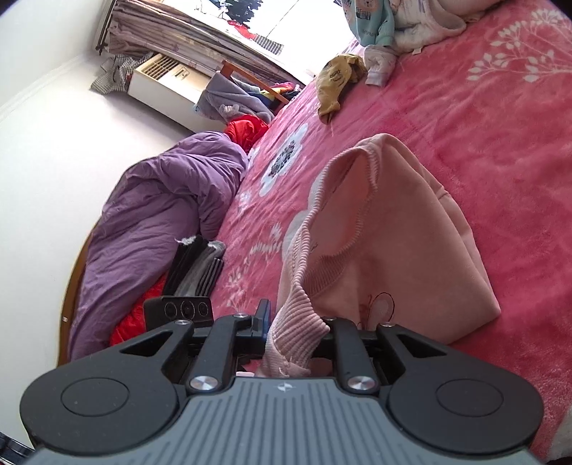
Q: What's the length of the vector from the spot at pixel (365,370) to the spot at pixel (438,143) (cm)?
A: They're about 26.5 centimeters apart.
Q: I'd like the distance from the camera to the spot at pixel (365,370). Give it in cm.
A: Depth: 6.0 centimeters.
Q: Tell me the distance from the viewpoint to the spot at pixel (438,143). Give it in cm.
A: Depth: 24.2 centimeters.
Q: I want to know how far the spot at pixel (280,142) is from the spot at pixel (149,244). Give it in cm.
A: They're about 56.7 centimeters apart.
